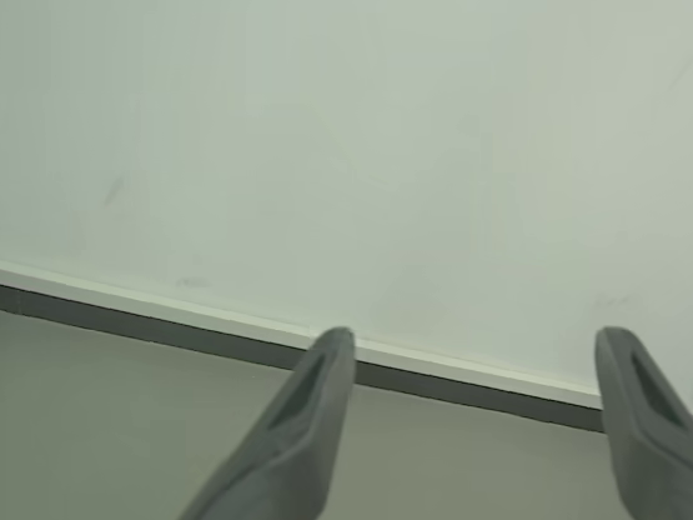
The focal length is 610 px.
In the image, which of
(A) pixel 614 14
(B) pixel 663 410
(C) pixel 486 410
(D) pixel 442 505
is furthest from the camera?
(C) pixel 486 410

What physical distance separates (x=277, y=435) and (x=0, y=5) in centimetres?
66.7

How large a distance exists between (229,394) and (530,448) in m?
0.380

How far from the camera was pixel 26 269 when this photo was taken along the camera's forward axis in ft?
2.511

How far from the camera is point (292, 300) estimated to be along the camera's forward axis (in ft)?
2.419

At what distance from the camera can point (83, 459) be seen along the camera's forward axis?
25.39 inches

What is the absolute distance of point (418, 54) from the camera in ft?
1.918

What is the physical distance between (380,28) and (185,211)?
0.285 metres

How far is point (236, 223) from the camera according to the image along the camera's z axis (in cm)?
70.0

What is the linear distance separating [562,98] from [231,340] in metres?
0.474

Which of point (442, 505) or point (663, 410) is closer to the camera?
point (663, 410)

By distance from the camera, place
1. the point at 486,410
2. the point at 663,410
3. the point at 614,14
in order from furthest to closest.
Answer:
the point at 486,410 > the point at 614,14 > the point at 663,410

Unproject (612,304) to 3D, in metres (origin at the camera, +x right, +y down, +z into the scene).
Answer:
(0.312, 0.049, 0.671)

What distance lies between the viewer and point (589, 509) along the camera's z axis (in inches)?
26.28

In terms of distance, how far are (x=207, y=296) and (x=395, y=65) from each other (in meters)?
0.346

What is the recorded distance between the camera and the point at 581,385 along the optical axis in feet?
2.404

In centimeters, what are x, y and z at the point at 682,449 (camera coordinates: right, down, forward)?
(4.6, 2.6, 7.4)

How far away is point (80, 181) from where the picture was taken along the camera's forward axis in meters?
0.705

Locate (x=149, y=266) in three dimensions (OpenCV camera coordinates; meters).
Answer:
(-0.218, 0.010, 0.744)

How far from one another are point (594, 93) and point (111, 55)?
459 mm

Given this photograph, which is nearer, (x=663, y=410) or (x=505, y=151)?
(x=663, y=410)

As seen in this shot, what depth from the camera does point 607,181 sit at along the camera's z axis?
60.7 centimetres
